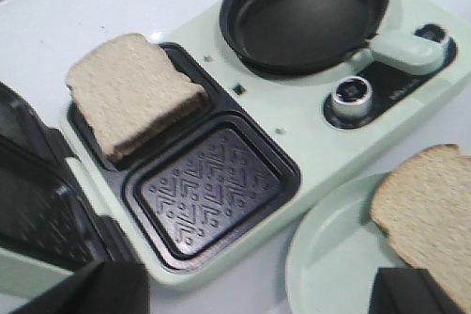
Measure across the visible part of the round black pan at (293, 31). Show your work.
True span ≈ 14.7 cm
Opposite edges: (221, 31), (374, 31)
Apparent span = 374 - 221 = 153 px
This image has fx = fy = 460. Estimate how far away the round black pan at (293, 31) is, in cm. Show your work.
Depth = focal length * true span / apparent span = 460 * 14.7 / 153 = 44.2 cm
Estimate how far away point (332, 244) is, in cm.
40.1
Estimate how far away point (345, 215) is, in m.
0.409
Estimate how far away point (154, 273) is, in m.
0.365
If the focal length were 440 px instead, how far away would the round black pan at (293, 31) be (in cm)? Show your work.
Depth = focal length * true span / apparent span = 440 * 14.7 / 153 = 42.3 cm
